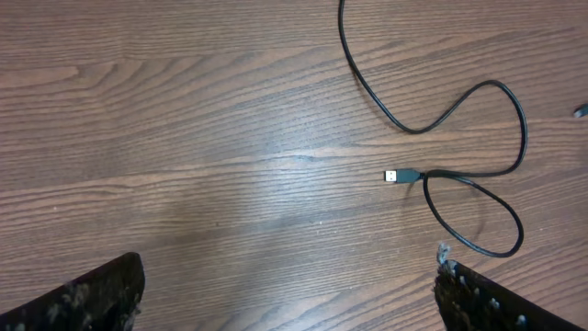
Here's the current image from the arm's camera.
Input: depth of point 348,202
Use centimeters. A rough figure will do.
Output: 34 cm
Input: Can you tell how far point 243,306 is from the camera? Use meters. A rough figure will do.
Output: 0.32 m
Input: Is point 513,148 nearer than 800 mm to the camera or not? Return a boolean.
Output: true
